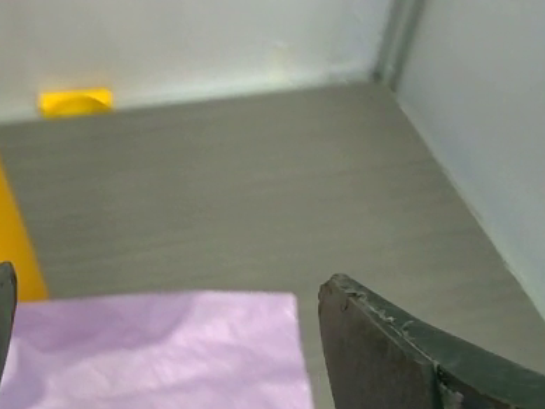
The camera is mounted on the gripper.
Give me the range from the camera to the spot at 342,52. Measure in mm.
722 millimeters
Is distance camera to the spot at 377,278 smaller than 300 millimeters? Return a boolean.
False
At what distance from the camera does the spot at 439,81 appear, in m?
0.667 meters
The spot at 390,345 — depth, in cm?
10.7 centimeters
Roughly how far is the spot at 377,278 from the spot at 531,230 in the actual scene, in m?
0.152 meters
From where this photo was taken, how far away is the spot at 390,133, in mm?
664 millimeters
